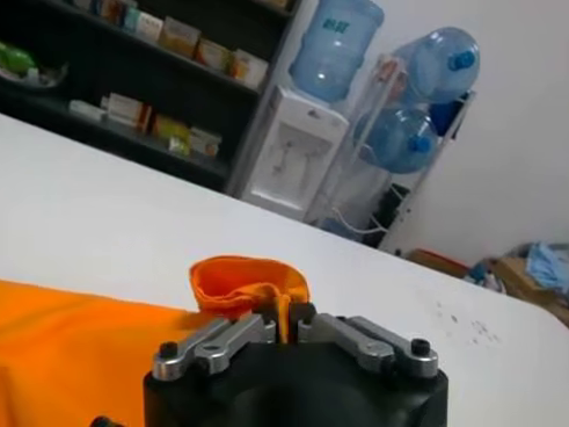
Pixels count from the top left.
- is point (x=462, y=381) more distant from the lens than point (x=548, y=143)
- No
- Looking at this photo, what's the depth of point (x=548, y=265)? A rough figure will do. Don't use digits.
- Seven feet
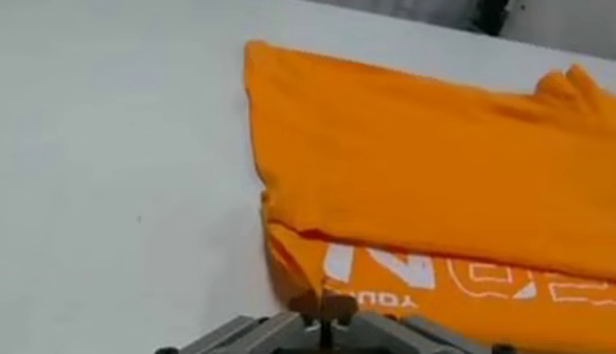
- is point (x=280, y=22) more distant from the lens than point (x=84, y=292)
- Yes
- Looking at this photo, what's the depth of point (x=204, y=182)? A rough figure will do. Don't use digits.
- One foot
